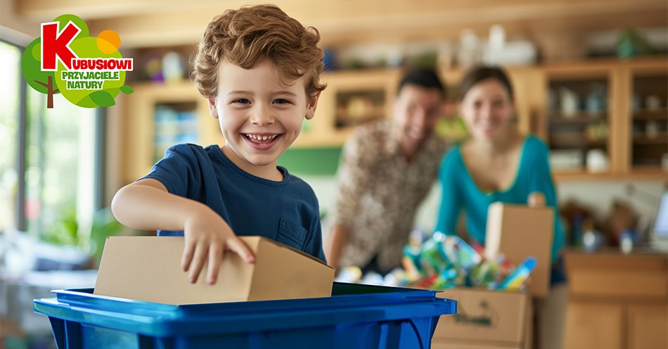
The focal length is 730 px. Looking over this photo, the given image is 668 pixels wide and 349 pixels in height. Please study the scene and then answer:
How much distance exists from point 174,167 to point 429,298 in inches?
16.5

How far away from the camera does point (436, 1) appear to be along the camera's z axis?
4.80 metres

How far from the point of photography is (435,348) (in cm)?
201

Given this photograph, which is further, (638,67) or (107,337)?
(638,67)

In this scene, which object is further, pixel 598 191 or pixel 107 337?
pixel 598 191

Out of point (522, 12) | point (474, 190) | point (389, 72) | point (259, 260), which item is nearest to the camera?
point (259, 260)

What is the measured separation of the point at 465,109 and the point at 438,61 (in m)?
3.15

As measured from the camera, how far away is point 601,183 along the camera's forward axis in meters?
5.49

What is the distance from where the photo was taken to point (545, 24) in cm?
536

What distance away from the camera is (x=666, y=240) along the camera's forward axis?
4648 mm

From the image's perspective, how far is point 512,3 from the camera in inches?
181

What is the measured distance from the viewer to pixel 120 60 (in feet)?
3.97

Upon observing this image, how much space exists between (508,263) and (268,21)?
4.01ft

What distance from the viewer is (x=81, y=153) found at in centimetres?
603

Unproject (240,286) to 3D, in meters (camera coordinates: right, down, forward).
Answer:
(-0.11, 0.13, 0.88)

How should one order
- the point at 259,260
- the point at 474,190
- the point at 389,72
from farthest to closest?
the point at 389,72, the point at 474,190, the point at 259,260

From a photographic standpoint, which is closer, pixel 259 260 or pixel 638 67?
pixel 259 260

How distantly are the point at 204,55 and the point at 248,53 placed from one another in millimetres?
106

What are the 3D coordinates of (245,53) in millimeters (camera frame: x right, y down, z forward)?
(-137, -185, 1127)

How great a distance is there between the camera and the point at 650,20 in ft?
17.3

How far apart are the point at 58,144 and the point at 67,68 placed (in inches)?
189

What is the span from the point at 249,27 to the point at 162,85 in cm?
515

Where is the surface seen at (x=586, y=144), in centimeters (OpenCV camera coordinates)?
(178, -21, 519)
